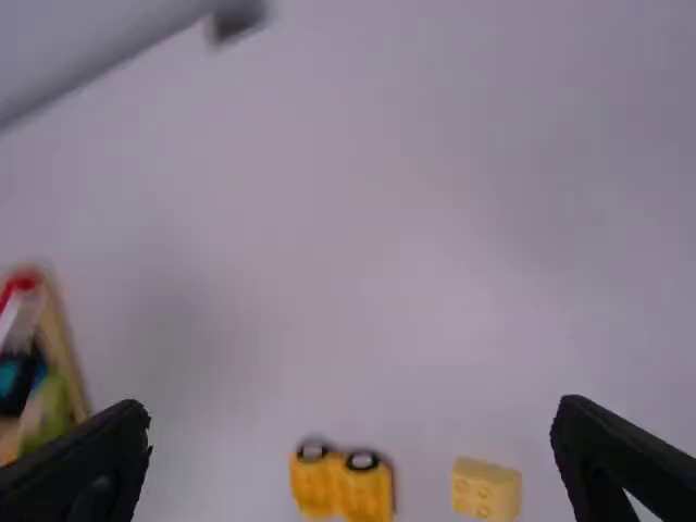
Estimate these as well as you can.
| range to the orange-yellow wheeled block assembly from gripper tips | 307 millimetres. |
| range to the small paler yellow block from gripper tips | 270 millimetres. |
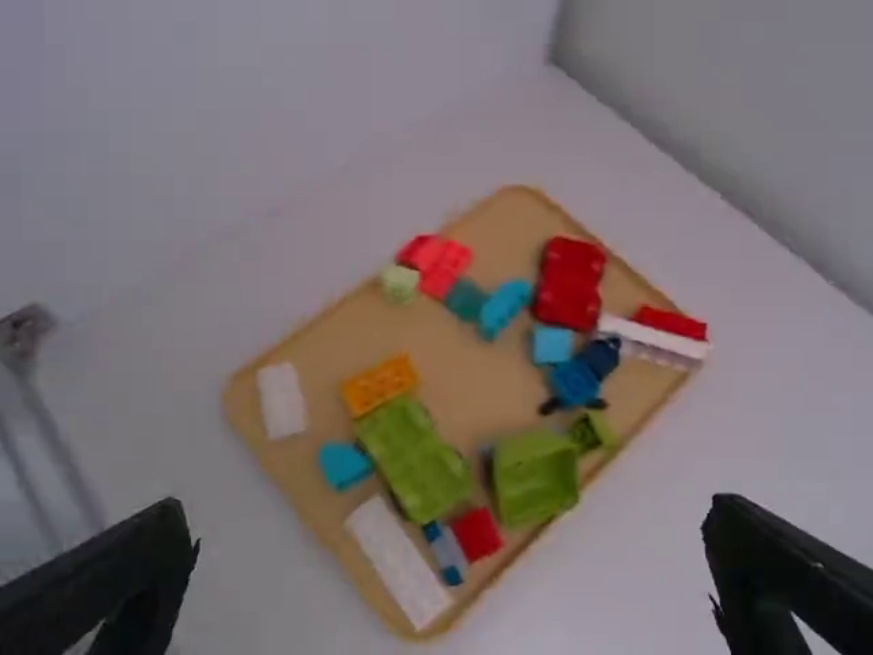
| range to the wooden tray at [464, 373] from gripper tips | 384 millimetres. |
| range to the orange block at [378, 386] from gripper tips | 354 millimetres. |
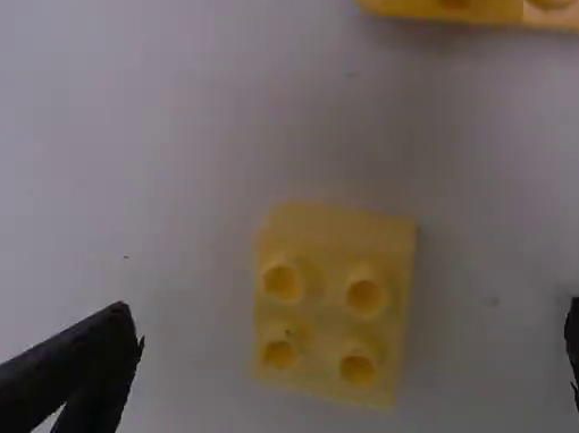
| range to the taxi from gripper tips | 70 millimetres. |
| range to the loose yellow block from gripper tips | 7 millimetres. |
